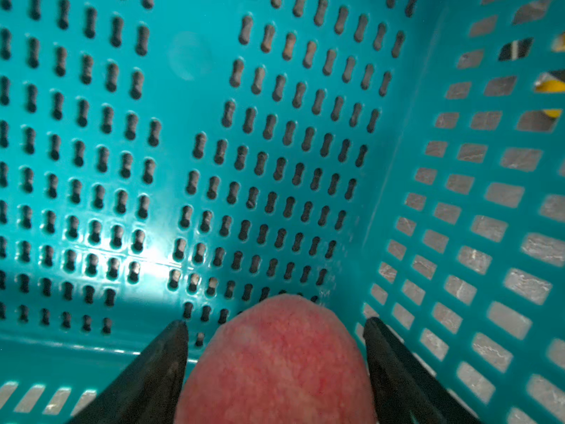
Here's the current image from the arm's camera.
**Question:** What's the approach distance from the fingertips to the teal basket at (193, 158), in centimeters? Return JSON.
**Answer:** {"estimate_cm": 4.0}

